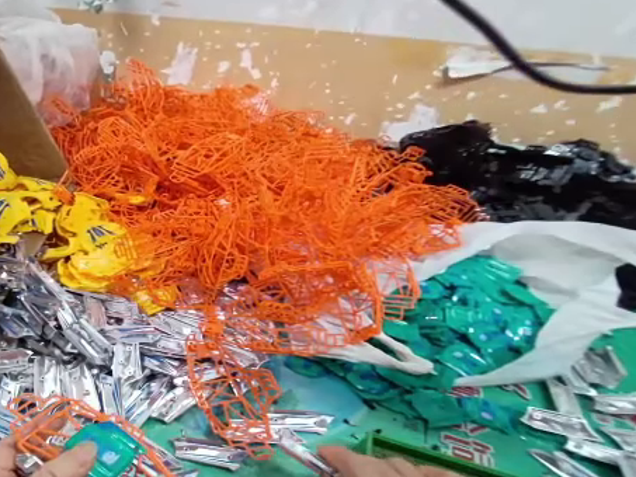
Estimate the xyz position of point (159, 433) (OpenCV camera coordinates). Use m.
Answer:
(-0.120, 0.205, 0.318)

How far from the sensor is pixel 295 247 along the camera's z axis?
52.2 cm

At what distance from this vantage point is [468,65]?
2.807 feet

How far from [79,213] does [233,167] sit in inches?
8.75

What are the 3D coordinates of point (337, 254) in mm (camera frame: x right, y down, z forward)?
(14, 23, 492)

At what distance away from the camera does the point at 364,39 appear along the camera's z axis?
843 mm

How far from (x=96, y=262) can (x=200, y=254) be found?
0.119 m

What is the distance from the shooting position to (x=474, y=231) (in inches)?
23.89

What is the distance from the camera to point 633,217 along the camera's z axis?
78.0 cm

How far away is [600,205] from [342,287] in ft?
1.421

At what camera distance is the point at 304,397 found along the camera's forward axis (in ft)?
1.335

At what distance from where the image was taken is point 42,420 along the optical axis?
22.6cm

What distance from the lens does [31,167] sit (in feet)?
1.687

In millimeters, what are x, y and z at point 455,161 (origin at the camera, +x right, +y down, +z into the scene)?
(190, -153, 804)

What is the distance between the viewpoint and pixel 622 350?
0.617 m
